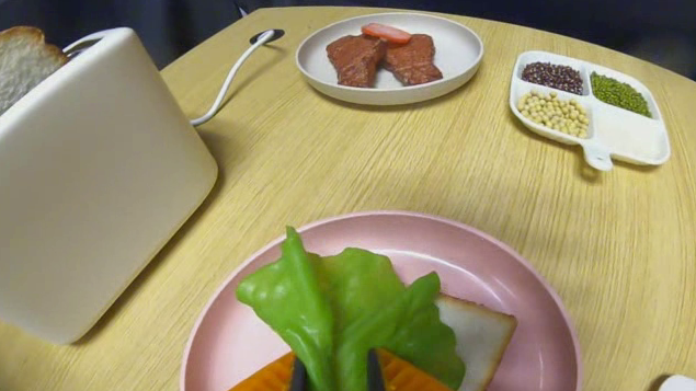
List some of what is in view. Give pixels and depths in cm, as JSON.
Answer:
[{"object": "cream toaster", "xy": [63, 190], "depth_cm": 15.9}, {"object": "pink plate", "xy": [533, 295], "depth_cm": 16.2}, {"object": "leafy greens", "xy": [342, 314], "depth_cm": 14.4}]

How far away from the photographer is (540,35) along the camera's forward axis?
40.5 centimetres

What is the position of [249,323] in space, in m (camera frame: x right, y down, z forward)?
(-0.056, 0.084, 0.188)

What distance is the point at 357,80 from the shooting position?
336mm

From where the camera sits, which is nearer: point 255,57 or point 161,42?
point 255,57

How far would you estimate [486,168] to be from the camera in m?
0.262

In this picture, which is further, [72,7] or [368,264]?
[72,7]

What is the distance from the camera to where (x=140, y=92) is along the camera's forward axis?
18.4 centimetres

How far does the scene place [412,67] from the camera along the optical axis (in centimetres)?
34.2

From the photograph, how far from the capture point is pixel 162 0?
2.263ft

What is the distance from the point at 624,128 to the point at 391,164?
215mm

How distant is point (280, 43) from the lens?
1.628 feet

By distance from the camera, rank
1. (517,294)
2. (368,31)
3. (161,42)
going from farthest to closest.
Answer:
1. (161,42)
2. (368,31)
3. (517,294)

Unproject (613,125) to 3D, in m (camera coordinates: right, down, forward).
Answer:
(0.231, -0.073, 0.246)

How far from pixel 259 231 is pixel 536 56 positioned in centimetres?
35.4

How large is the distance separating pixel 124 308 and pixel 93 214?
98 mm

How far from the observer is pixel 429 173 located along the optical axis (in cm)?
27.0

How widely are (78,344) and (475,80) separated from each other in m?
0.466
